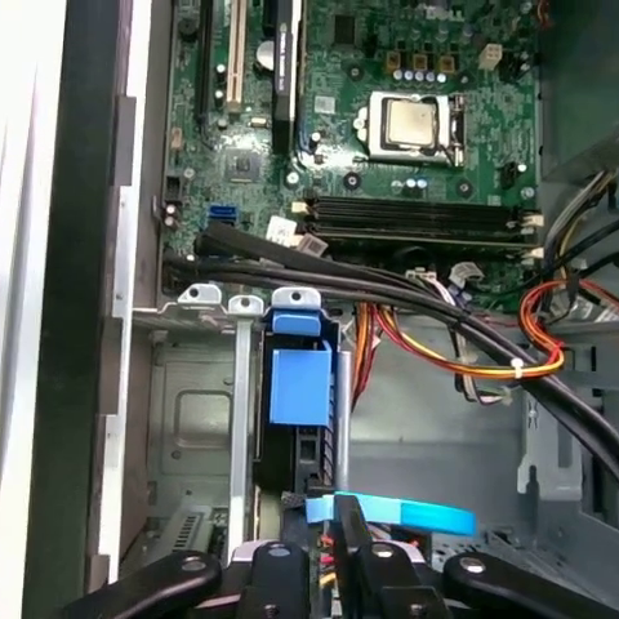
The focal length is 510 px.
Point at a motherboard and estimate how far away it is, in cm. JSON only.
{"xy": [360, 129], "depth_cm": 33.4}
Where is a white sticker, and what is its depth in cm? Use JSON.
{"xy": [280, 228], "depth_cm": 26.1}
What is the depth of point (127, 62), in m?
0.174
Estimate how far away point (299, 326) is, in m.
0.178
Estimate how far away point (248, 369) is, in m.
0.183
